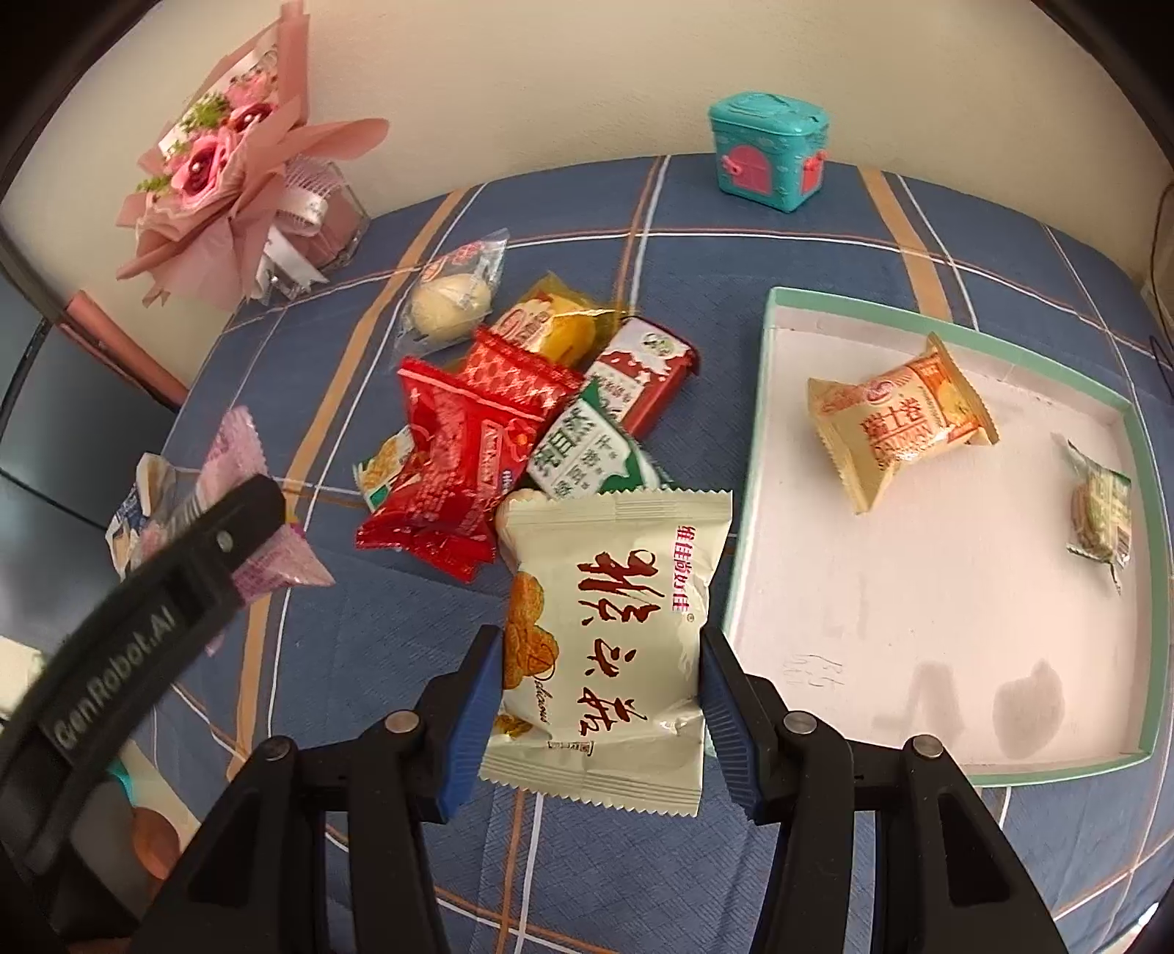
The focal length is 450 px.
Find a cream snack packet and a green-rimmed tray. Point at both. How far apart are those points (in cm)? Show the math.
Cream snack packet: pixel (609, 597), depth ≈ 10.9 cm
Green-rimmed tray: pixel (947, 614), depth ≈ 15.7 cm
Difference in the image plane ≈ 16.0 cm
Depth difference = 15.7 − 10.9 = 4.8 cm
Straight-line distance = √(difference in the image plane² + depth difference²) = √(16.0² + 4.8²) = 16.7 cm
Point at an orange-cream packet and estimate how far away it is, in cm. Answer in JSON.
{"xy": [919, 409], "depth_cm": 15.5}
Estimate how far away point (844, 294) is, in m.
0.223
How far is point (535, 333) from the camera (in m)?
0.215
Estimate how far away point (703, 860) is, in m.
0.148
